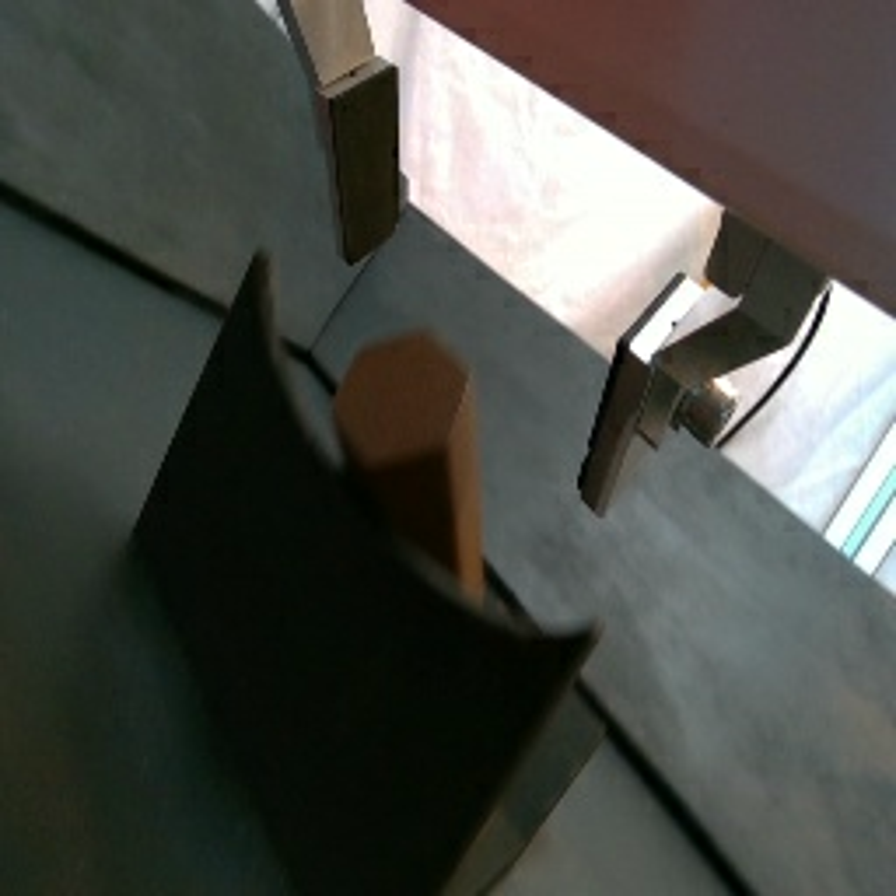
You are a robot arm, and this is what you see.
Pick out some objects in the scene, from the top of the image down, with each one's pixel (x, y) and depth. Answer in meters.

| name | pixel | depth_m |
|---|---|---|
| brown hexagonal block | [404, 407] | 0.123 |
| black curved block | [372, 719] | 0.115 |

